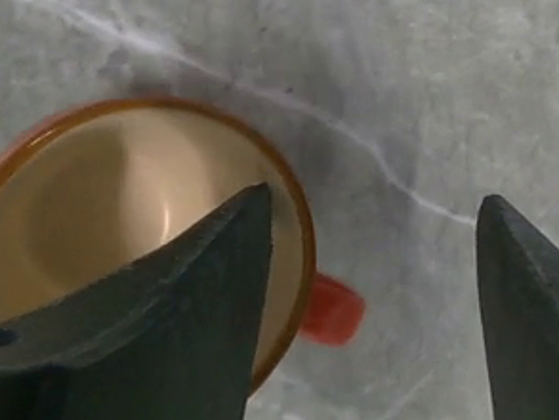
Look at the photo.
I want to know how far the spot at column 365, row 390 is from the camera. Tell me briefly.
Close to 22.5cm.
What's the depth of the spot at column 123, row 237 in this frame? Tell me briefly.
18.3cm or so.
Estimate the camera's range to the spot at column 71, row 159. Tell me briefly.
It's about 17.2cm away.
So is the spot at column 296, row 209 further from the camera than 40cm, would you say? Answer yes or no.
No
How far is the spot at column 500, row 0 from where the picture was taken? Tell me briefly.
The camera is 17.2cm from the spot at column 500, row 0.
Please tell me the depth of the spot at column 365, row 380 as seen from the camera. Tell me briefly.
22.3cm.
I want to know how far the spot at column 306, row 176 is from the camera. Tell me briefly.
Somewhere near 19.4cm.
